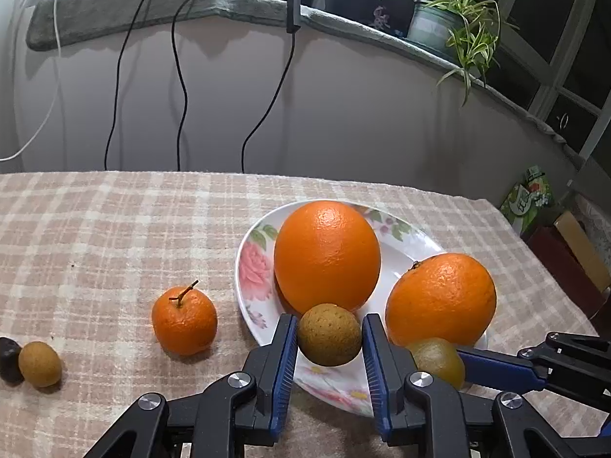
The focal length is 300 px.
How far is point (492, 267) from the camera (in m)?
0.325
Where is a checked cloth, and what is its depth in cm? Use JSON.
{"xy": [92, 224], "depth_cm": 18.4}
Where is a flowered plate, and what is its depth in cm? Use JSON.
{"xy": [258, 273], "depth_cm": 17.7}
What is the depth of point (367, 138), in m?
0.530
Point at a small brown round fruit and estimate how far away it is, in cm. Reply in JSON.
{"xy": [330, 334], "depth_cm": 10.9}
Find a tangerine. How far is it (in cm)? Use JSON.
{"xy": [185, 319], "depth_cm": 13.5}
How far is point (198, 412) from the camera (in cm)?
6.4
